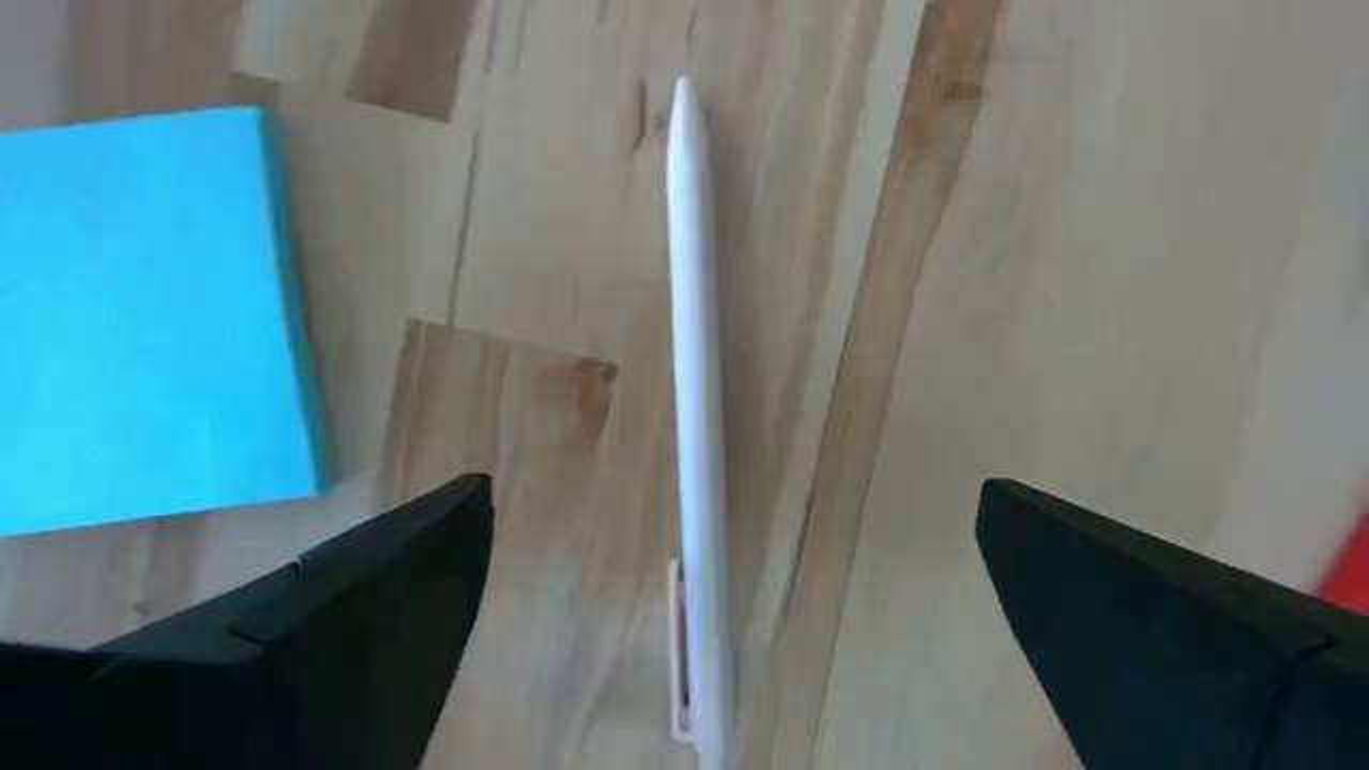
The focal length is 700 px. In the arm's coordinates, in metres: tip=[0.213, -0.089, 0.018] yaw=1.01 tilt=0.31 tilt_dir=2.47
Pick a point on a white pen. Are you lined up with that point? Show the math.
White pen: pixel (696, 407)
Spot straight below the gripper: (735, 479)
Offset right in the picture ≈ -0.008 m
Offset up in the picture ≈ 0.015 m
Picture right, in the arm's axes = (cos(yaw), sin(yaw)) = (cos(1.01), sin(1.01)) = (0.532, 0.847)
Picture up, in the arm's axes = (-sin(yaw), cos(yaw)) = (-0.847, 0.532)
Move = offset right × picture right + offset up × picture up = -0.008 × (0.532, 0.847) + 0.015 × (-0.847, 0.532) = (-0.017, 0.001) m
Goal = tip + move = (0.213, -0.089) + (-0.017, 0.001) = (0.196, -0.088) m
Length of the move = √((-0.017)² + 0.001²) = 0.017 m
Lined up (within 0.02 m)? 0.017 < 0.02, so yes
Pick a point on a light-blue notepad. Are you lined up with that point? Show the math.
Light-blue notepad: pixel (146, 321)
Spot straight below the gripper: (735, 479)
Offset right in the picture ≈ -0.111 m
Offset up in the picture ≈ 0.032 m
Picture right, in the arm's axes = (cos(yaw), sin(yaw)) = (cos(1.01), sin(1.01)) = (0.532, 0.847)
Picture up, in the arm's axes = (-sin(yaw), cos(yaw)) = (-0.847, 0.532)
Move = offset right × picture right + offset up × picture up = -0.111 × (0.532, 0.847) + 0.032 × (-0.847, 0.532) = (-0.086, -0.077) m
Goal = tip + move = (0.213, -0.089) + (-0.086, -0.077) = (0.127, -0.166) m
Length of the move = √((-0.086)² + (-0.077)²) = 0.115 m
Lined up (within 0.02 m)? 0.115 ≥ 0.02, so no
